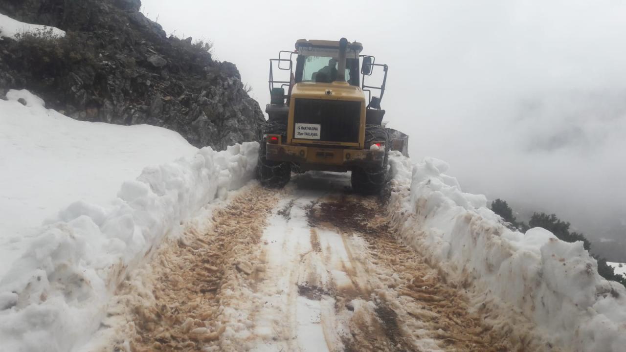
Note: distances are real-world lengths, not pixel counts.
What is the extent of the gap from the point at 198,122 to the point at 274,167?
235 inches

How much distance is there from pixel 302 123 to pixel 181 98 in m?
7.36

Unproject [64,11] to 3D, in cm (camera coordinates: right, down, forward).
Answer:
(-799, -529, 1319)

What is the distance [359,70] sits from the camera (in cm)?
977

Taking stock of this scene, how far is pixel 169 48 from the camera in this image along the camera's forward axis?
15.8 m

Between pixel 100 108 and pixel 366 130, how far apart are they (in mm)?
7847

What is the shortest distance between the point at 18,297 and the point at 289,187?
710 centimetres

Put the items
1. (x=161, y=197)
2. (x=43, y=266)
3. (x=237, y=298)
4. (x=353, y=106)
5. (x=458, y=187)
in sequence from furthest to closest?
(x=353, y=106), (x=458, y=187), (x=161, y=197), (x=237, y=298), (x=43, y=266)

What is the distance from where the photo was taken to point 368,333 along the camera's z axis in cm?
320

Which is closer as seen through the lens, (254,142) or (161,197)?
(161,197)

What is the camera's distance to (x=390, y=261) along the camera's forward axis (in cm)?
480

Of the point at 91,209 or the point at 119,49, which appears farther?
the point at 119,49

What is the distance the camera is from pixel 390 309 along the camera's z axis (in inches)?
142

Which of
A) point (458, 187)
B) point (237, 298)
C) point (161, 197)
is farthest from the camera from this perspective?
point (458, 187)

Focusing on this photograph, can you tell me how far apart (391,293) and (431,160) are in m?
4.17

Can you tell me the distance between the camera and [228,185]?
7203mm

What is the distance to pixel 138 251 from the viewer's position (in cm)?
356

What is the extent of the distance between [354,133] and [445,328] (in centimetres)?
552

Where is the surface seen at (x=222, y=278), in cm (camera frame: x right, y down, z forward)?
(-86, 98, 391)

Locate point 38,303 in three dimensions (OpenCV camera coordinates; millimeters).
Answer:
(-1602, 745, 2393)

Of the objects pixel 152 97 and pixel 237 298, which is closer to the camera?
pixel 237 298

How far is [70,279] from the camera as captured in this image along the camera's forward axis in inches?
105

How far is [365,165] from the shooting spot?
27.6 feet
